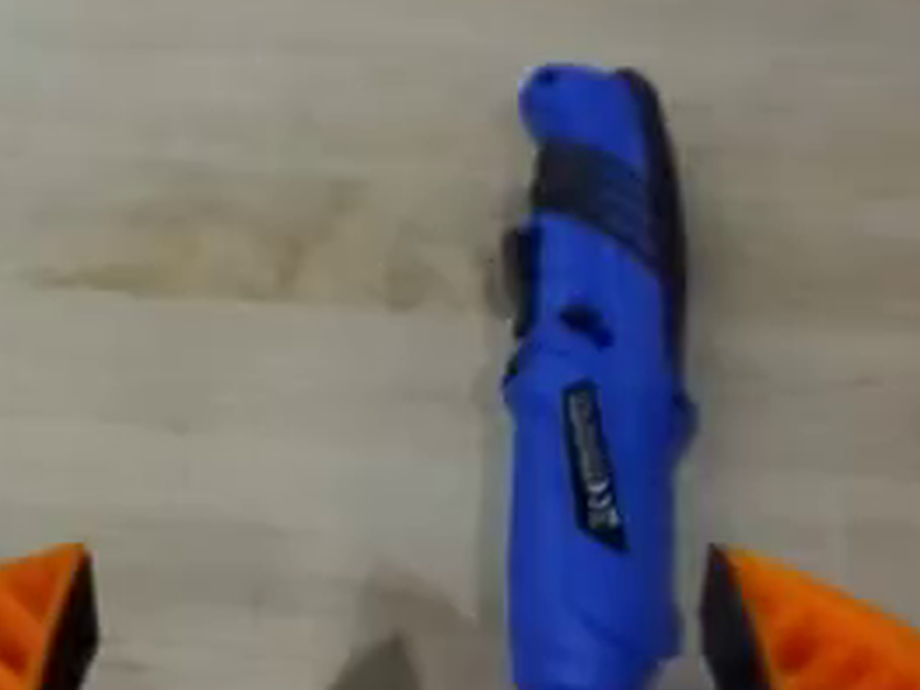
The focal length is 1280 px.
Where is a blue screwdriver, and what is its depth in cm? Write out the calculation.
Location: (592, 250)
Edges: (516, 440), (687, 437)
Size in pixels = √((687 − 516)² + (440 − 437)²) = 171 px
True size ≈ 5.1 cm
Depth = focal length × true size / size in pixels = 1280 × 5.1 / 171 = 38.2 cm
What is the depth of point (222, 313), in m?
0.424
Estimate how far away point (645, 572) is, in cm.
35.6
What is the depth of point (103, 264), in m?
0.430
